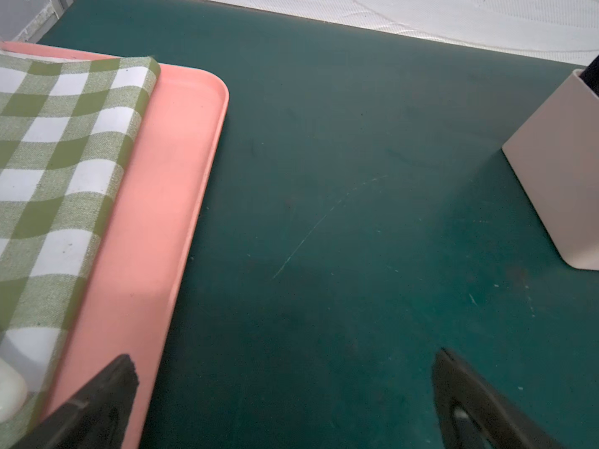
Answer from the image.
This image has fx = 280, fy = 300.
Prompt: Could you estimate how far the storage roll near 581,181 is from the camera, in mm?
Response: 198 millimeters

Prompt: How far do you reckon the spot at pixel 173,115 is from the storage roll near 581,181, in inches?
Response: 11.2 inches

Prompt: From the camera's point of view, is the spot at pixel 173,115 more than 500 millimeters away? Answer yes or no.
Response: no

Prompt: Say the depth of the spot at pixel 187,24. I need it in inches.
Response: 11.6 inches

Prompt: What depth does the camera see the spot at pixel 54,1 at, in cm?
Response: 29.9 centimeters

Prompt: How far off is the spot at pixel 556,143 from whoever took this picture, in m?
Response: 0.215 meters

